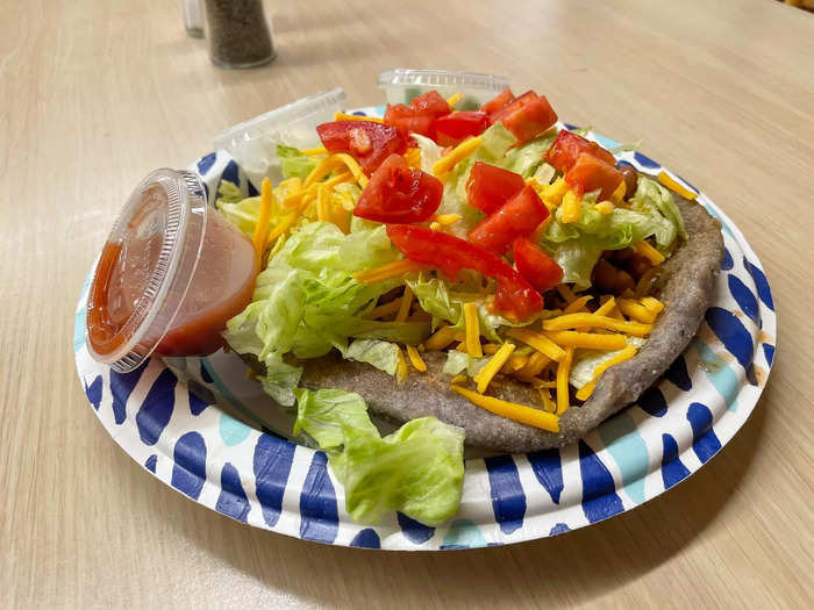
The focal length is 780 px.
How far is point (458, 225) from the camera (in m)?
0.299
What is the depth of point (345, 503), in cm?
24.0
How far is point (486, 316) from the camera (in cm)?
27.9
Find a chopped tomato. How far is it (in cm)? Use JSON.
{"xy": [468, 258], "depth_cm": 27.9}
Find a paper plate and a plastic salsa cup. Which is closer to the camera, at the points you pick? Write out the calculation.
Paper plate: pixel (498, 490), depth ≈ 24.4 cm
Plastic salsa cup: pixel (168, 275), depth ≈ 27.0 cm
Comparison: 24.4 < 27.0
Answer: paper plate
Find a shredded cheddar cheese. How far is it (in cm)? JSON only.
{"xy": [511, 410], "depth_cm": 25.7}
